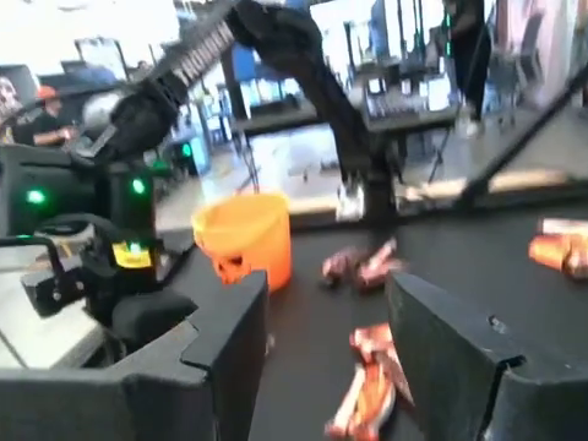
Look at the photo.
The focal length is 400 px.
The distance between the lens and pixel (214,205) is 63.6cm.
The distance between the lens and pixel (516,309) is 43.9cm.
The distance between the lens and pixel (515,195) is 69.0cm.
The distance between the lens and pixel (581,212) is 61.5cm.
The distance between the lens and pixel (388,238) is 66.2cm.
The distance between the lens and pixel (439,350) is 7.9cm.
distance from pixel (417,121) to pixel (581,212) is roughly 70.2cm
The segment joining pixel (516,309) and pixel (214,205) has a length of 44.1cm.
